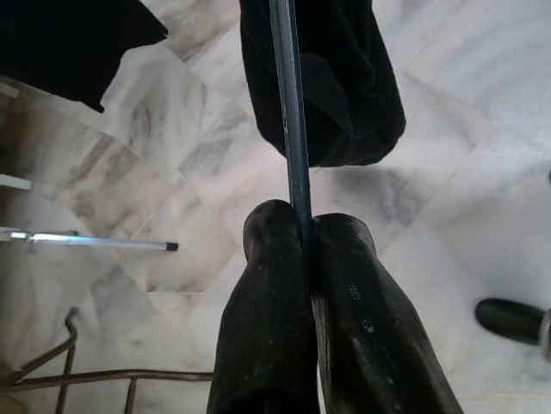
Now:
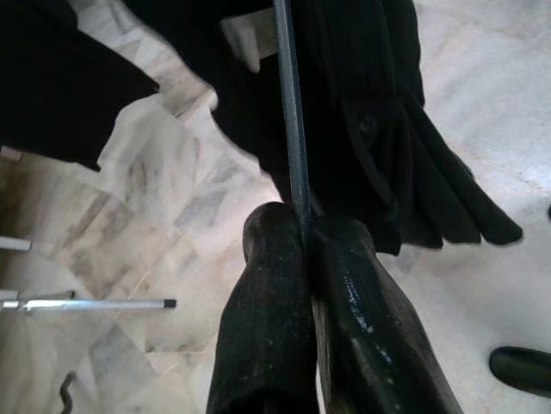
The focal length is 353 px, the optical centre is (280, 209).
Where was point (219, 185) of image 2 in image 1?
[225, 133]
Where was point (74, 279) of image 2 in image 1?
[76, 220]
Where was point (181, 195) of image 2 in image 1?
[186, 141]
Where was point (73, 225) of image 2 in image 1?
[75, 167]
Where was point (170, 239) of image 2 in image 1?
[174, 184]
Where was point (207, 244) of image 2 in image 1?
[211, 191]
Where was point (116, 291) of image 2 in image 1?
[118, 233]
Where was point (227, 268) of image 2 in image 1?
[230, 216]
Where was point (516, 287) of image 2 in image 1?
[510, 244]
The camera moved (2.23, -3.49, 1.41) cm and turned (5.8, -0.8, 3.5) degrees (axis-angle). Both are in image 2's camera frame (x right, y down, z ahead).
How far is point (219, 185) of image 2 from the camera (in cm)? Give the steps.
Match in image 1: (225, 133)
Lens distortion: small
With the camera's turn undone = (225, 133) rotated by (-5.8, 0.8, -3.5) degrees = (227, 173)
Parallax in y = 173 - 185 = -12 px
Pixels from centre = 173 - 209 = -36 px
Depth = (focal length * move down - pixels from centre * move ahead) / parallax = (353 * (-3.49) - (-36) * 1.41) / (-12) = (-1231.97 - (-50.76)) / (-12) = -1181.21 / (-12) = 98.4 cm
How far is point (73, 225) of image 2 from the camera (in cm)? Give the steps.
Match in image 1: (75, 167)
Lens distortion: small
With the camera's turn undone = (75, 167) rotated by (-5.8, 0.8, -3.5) degrees = (81, 215)
Parallax in y = 215 - 225 = -10 px
Pixels from centre = 215 - 209 = 6 px
Depth = (focal length * move down - pixels from centre * move ahead) / parallax = (353 * (-3.49) - 6 * 1.41) / (-10) = (-1231.97 - 8.46) / (-10) = -1240.43 / (-10) = 124.0 cm
